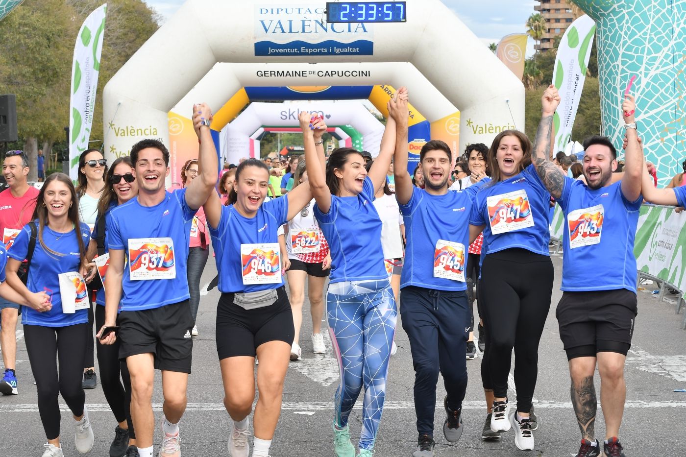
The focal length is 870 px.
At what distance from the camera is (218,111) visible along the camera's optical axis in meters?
24.1

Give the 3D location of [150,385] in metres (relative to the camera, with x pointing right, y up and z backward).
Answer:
(-1.00, -0.81, -4.52)

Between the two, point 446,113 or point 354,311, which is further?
point 446,113

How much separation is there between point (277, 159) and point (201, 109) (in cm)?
1662

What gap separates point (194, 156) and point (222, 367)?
14.9m

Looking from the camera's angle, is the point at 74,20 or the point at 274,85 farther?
the point at 74,20

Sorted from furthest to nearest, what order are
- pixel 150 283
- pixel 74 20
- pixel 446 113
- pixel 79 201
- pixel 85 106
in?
pixel 74 20 > pixel 446 113 > pixel 85 106 > pixel 79 201 > pixel 150 283

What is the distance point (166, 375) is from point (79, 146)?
460 inches

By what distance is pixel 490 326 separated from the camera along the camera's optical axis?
17.2 feet

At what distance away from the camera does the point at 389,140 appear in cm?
523

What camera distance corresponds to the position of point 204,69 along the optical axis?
1551cm

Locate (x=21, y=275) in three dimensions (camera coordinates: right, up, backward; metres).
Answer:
(-2.02, -0.30, -5.49)

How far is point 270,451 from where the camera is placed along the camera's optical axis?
5266 mm

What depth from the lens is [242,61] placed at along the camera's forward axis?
1577 centimetres

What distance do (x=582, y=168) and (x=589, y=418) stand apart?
4.66 feet

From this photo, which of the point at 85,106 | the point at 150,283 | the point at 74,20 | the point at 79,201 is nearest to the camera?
the point at 150,283

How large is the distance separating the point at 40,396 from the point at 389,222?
387cm

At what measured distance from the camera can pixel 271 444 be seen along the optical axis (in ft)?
17.6

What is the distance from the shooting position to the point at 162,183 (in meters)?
4.82

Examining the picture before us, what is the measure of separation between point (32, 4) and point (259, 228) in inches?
1642

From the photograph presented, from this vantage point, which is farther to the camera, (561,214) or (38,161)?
(38,161)

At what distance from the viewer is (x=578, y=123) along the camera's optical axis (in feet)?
202

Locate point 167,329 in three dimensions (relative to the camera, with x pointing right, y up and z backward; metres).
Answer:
(-0.93, -0.54, -4.63)
